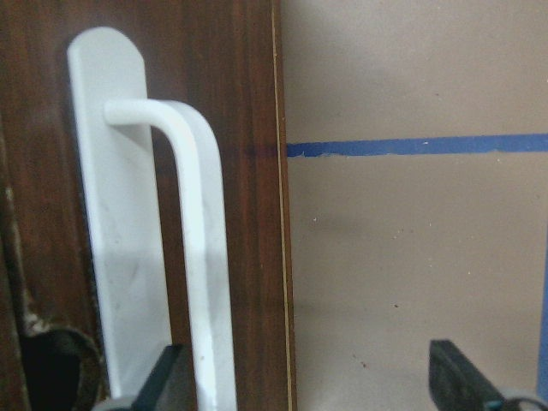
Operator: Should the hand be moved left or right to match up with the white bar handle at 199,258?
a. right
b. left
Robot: b
